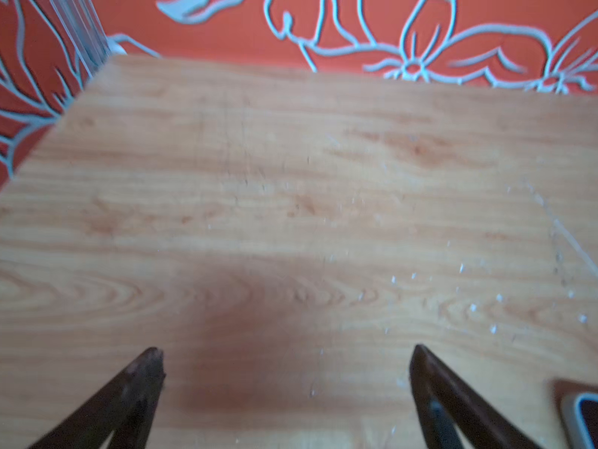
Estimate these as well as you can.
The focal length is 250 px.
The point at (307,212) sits 244 millimeters from the camera.
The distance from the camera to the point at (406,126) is 333 millimeters.
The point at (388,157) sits 297 millimeters from the camera.
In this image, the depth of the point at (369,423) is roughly 166 millimeters.
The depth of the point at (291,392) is 168 millimeters.
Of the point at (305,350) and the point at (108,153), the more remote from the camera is the point at (108,153).
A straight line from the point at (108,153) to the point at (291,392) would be 278 millimeters long.
